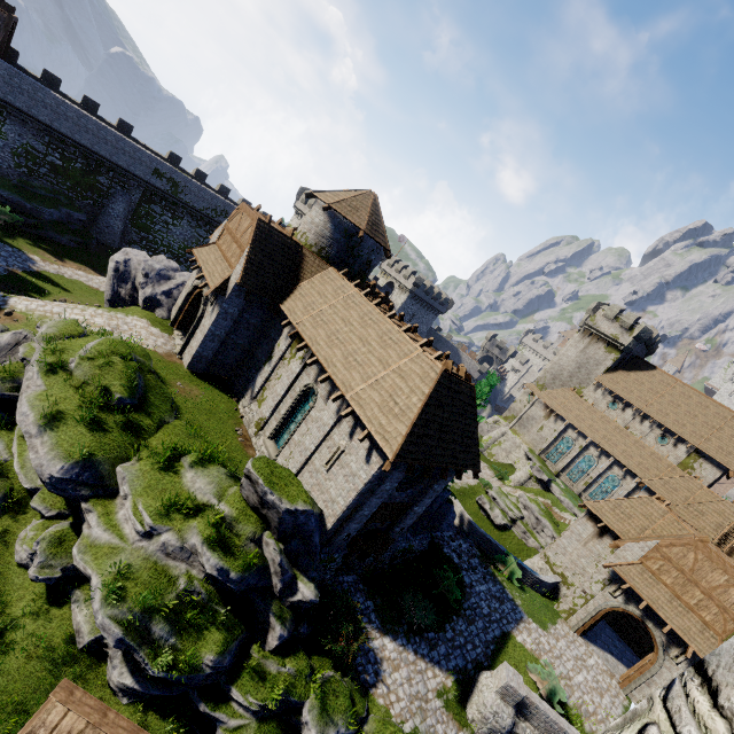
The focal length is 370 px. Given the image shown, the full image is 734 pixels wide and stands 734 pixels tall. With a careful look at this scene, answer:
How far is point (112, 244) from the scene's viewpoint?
38.5 m

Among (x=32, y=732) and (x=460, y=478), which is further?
(x=460, y=478)

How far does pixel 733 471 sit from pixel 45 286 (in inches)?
2453

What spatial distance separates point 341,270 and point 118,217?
30077mm

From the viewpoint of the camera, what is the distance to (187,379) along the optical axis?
19.9m

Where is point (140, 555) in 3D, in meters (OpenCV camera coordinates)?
(-7.15, 5.96, 11.59)

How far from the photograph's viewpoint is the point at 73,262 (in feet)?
103

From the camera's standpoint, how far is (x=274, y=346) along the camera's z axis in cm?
2036

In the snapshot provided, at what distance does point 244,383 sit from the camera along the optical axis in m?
21.4

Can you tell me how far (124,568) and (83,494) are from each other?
292cm

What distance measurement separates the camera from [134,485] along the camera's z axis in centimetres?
1239

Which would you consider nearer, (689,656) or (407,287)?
(689,656)

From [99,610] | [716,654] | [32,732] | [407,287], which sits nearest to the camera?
[716,654]

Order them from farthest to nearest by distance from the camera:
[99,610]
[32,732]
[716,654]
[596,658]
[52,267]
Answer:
[52,267] → [596,658] → [99,610] → [32,732] → [716,654]

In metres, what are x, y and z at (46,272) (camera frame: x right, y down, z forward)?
(-24.21, -7.15, 27.72)

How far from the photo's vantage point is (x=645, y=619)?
20828 millimetres

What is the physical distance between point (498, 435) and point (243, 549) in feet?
142

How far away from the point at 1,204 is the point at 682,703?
4390cm

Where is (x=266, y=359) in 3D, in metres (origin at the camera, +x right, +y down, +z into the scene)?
(-5.62, -0.42, 20.56)

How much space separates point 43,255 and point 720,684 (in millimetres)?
40544

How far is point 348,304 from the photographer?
19.1m

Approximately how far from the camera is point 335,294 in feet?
65.3

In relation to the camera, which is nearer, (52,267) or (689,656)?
(689,656)
